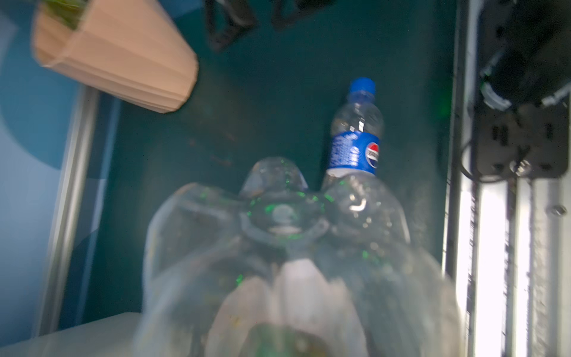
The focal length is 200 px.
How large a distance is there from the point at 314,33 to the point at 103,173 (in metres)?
0.579

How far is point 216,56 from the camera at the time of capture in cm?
40.7

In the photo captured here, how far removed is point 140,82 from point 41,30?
0.167 m

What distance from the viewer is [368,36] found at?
0.953ft

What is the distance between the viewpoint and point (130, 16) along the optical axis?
0.904 ft

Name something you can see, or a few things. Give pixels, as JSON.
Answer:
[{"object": "clear plastic bottle", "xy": [287, 234]}]

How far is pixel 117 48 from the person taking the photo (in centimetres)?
28.4

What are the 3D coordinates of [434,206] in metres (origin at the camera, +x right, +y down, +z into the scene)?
(0.183, 0.010, 0.238)

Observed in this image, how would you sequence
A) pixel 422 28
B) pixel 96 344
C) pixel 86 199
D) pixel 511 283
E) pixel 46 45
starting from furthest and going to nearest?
pixel 86 199 → pixel 46 45 → pixel 96 344 → pixel 422 28 → pixel 511 283

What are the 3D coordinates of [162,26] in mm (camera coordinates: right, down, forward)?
(-186, -252, 316)

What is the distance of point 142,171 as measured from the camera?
0.462 m

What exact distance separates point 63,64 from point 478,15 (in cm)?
53.9

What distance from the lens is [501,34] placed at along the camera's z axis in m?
0.219

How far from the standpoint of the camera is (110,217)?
19.32 inches

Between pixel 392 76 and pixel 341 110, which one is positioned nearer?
pixel 341 110

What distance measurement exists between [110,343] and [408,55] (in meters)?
0.566

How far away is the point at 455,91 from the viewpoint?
0.793 feet

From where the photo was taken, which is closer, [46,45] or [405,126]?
[405,126]
